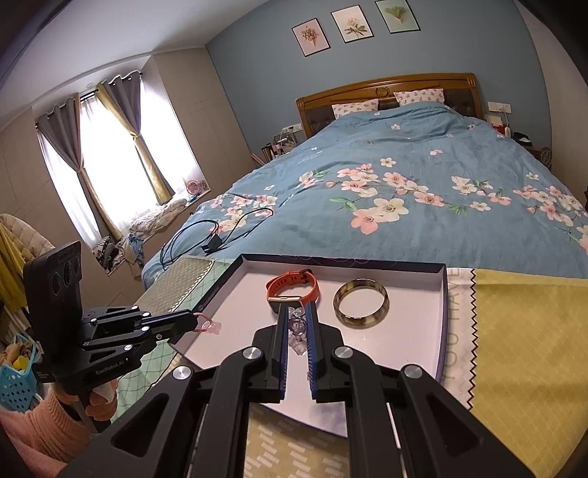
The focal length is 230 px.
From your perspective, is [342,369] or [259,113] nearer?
[342,369]

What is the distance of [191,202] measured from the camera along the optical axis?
224.6cm

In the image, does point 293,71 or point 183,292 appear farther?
point 293,71

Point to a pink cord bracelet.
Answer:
(209, 325)

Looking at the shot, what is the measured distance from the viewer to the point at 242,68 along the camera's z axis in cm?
196.9

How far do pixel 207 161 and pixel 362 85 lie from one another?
1.840 m

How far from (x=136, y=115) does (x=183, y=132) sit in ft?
2.214

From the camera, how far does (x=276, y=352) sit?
0.082m

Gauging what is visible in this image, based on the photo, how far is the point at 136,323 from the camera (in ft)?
0.549

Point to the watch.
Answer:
[291,292]

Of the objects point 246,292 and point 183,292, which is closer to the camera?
point 246,292

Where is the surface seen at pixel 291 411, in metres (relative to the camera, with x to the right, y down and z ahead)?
(-0.003, 0.143, 0.170)

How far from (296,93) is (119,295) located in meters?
2.680

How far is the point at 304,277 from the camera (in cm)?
29.7

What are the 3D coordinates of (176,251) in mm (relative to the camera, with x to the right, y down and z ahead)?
(-506, -13, 871)

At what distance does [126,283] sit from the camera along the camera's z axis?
5.421ft

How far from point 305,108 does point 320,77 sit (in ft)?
1.258

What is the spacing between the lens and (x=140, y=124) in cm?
177.5

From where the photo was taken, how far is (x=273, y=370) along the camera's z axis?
0.241 ft
